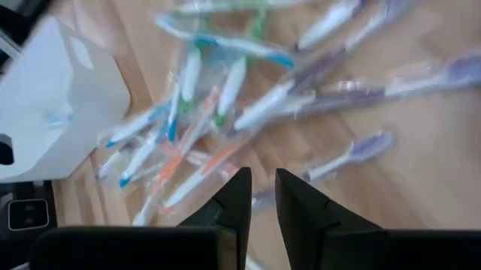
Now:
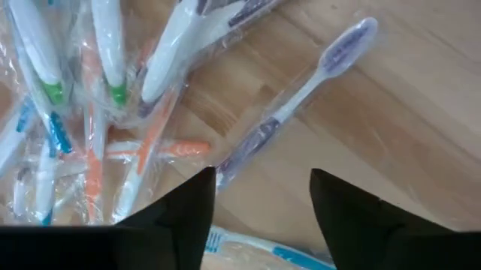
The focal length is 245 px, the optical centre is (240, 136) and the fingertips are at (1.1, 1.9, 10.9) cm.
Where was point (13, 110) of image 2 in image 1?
[152, 107]
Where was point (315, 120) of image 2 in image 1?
[334, 185]
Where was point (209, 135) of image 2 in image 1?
[258, 171]
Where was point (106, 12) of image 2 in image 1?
[236, 76]
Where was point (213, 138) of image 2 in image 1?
[260, 174]
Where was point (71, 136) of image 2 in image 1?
[176, 134]
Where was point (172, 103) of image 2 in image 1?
[246, 139]
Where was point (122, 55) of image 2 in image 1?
[233, 100]
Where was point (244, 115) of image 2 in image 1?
[289, 165]
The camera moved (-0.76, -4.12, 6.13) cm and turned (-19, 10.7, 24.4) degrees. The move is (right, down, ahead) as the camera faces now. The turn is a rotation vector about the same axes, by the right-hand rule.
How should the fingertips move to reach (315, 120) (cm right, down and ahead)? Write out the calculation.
In image 1: (334, 185)
Lens distortion: small
Corrected for the turn = (334, 185) rotated by (19, -10.7, -24.4) degrees = (281, 73)
Parallax in y = 73 - 120 = -47 px
Pixels from centre = 73 - 136 = -63 px
Depth = (focal length * move down - pixels from centre * move ahead) / parallax = (245 * (-4.12) - (-63) * 6.13) / (-47) = (-1009.4 - (-386.19)) / (-47) = -623.21 / (-47) = 13.3 cm
Right of the camera = (x - centre x) * depth / focal length = (315 - 240) * 13.3 / 245 = 4.1 cm
Down from the camera = (y - centre y) * depth / focal length = (120 - 136) * 13.3 / 245 = -0.9 cm
From the fingertips = (right, down, depth) - fingertips = (4.1, -0.9, 13.3) - (1.1, 1.9, 10.9) = (3.0, -2.8, 2.4) cm
Between the fingers? no
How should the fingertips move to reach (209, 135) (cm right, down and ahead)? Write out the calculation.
In image 1: (258, 171)
Lens distortion: small
Corrected for the turn = (258, 171) rotated by (19, -10.7, -24.4) degrees = (209, 90)
Parallax in y = 90 - 135 = -45 px
Pixels from centre = 90 - 136 = -46 px
Depth = (focal length * move down - pixels from centre * move ahead) / parallax = (245 * (-4.12) - (-46) * 6.13) / (-45) = (-1009.4 - (-281.98)) / (-45) = -727.42 / (-45) = 16.2 cm
Right of the camera = (x - centre x) * depth / focal length = (209 - 240) * 16.2 / 245 = -2.0 cm
Down from the camera = (y - centre y) * depth / focal length = (135 - 136) * 16.2 / 245 = -0.1 cm
From the fingertips = (right, down, depth) - fingertips = (-2.0, -0.1, 16.2) - (1.1, 1.9, 10.9) = (-3.1, -2.0, 5.3) cm
Between the fingers? no
